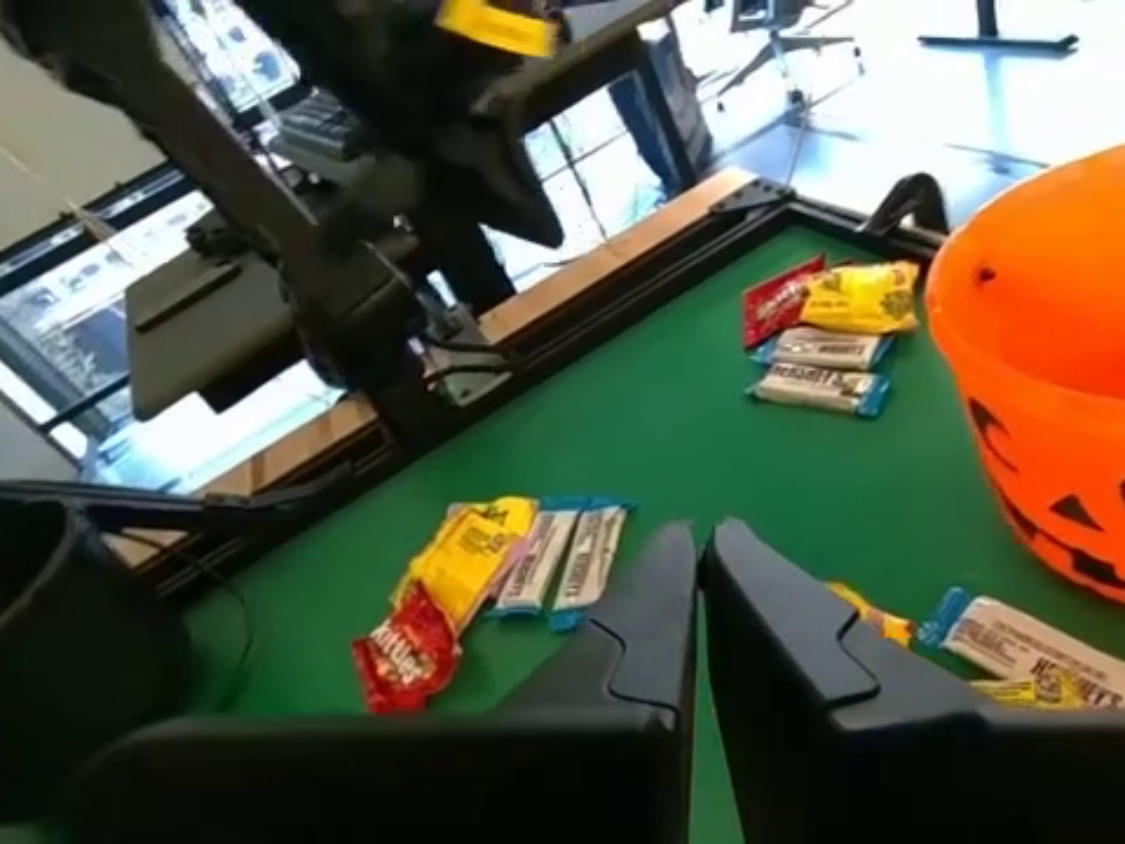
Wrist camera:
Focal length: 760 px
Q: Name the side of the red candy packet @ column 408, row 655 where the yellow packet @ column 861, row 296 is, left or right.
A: Right.
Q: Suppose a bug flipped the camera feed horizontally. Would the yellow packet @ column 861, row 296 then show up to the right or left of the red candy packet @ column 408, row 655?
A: Left.
